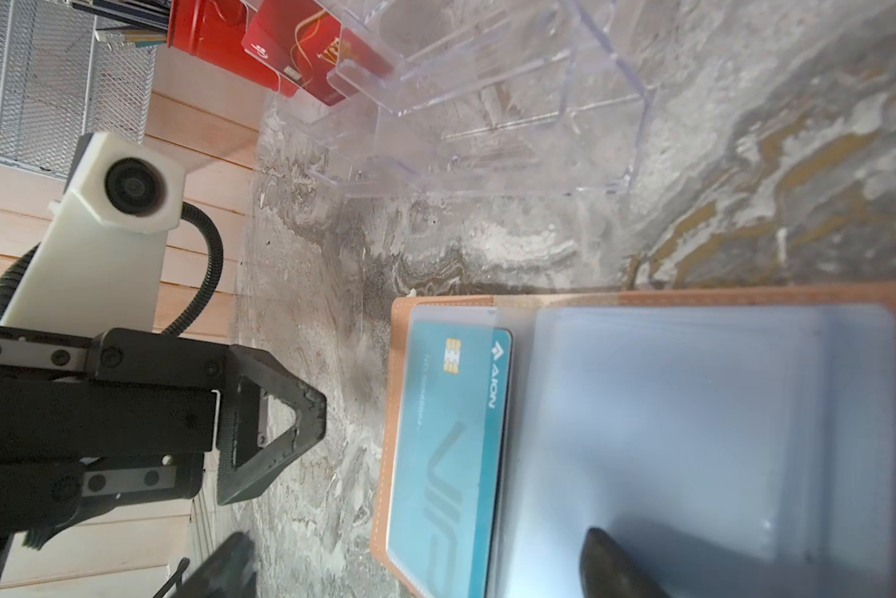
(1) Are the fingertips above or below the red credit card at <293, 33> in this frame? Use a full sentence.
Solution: The fingertips appear below the red credit card at <293, 33> in the frame.
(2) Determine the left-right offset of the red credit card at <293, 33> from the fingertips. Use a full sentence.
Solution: I need to move sideways to line up with the red credit card at <293, 33>, and the move is 6.0 cm left.
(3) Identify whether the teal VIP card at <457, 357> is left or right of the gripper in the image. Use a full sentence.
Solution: Compared with the jaws, the teal VIP card at <457, 357> is off to the right.
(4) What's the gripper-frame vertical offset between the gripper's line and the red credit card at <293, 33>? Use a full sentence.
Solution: According to the wrist camera, the red credit card at <293, 33> sits relative to the claw's center line at 11.3 cm up.
